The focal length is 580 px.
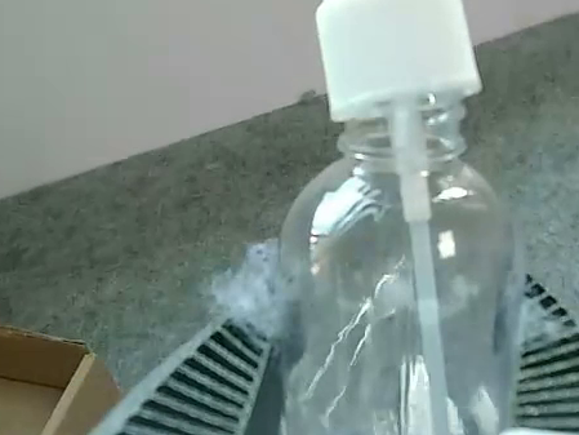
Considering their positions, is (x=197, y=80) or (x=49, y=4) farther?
(x=197, y=80)

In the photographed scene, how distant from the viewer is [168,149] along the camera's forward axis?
42.8 centimetres

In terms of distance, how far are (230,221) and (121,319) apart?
86mm

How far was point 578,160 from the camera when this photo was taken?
1.218ft

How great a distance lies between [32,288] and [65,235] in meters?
0.041

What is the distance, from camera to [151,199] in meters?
0.392

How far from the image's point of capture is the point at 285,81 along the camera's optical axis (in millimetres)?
436

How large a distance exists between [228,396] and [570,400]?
0.052m

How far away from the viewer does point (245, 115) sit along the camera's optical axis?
44.2 cm

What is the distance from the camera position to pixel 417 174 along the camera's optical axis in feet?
0.290

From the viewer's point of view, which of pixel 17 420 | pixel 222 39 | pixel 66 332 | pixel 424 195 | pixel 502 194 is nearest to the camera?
pixel 424 195

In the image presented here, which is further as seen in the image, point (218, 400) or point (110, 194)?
point (110, 194)

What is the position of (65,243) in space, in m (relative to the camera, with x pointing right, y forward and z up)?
(-0.138, 0.374, -0.016)

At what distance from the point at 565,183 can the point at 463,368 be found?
0.998 feet

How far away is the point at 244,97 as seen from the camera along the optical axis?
43.1 centimetres

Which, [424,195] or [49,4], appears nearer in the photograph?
[424,195]

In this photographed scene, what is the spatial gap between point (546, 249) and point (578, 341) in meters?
0.254

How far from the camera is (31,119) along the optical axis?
38.4 cm

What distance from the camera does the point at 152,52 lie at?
1.260ft

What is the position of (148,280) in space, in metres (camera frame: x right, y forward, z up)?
(-0.080, 0.344, -0.036)

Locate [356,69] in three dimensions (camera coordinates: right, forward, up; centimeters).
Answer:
(1.0, 8.8, 2.3)

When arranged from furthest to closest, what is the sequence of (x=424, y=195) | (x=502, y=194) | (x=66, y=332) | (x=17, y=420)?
(x=502, y=194) → (x=66, y=332) → (x=17, y=420) → (x=424, y=195)

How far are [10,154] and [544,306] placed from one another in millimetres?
375
